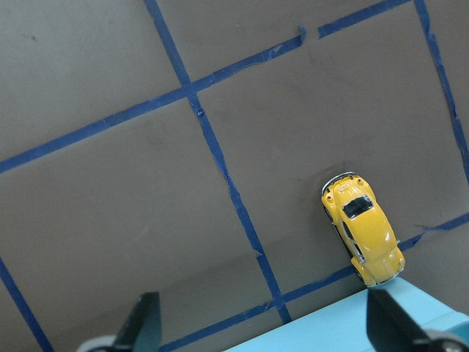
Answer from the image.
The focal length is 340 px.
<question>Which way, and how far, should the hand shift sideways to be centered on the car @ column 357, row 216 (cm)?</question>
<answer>9 cm right</answer>
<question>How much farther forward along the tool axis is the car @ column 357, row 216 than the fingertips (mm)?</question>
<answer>127 mm</answer>
